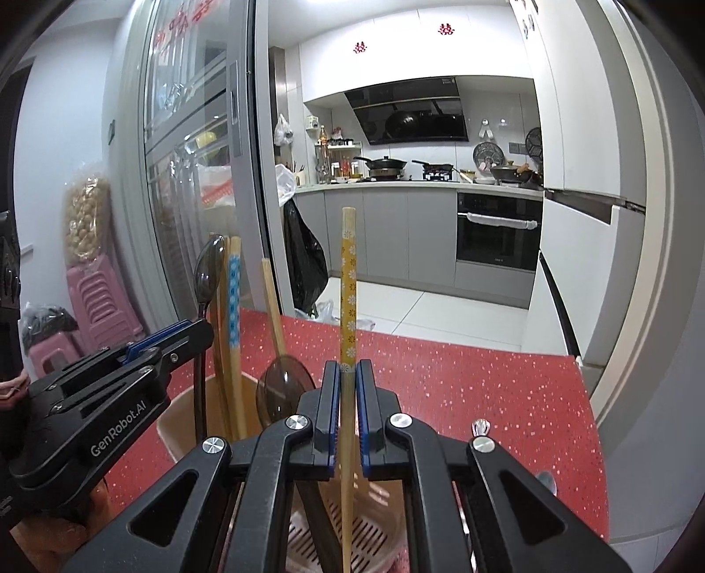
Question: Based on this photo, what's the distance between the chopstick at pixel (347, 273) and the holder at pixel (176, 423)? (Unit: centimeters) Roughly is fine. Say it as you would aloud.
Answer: Fifteen centimetres.

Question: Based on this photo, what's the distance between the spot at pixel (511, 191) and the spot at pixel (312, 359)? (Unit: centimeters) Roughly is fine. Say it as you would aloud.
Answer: One hundred fifty-seven centimetres.

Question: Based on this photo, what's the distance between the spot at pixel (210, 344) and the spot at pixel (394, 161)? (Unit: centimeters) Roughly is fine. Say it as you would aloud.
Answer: Two hundred four centimetres.

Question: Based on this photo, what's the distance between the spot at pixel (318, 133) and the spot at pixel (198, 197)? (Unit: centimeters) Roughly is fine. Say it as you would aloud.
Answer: One hundred ninety-one centimetres.

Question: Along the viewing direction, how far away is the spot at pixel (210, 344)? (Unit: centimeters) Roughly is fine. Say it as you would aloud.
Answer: Fifteen centimetres.

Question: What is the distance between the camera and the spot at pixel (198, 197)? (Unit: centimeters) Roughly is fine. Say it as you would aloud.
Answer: Sixty-four centimetres.

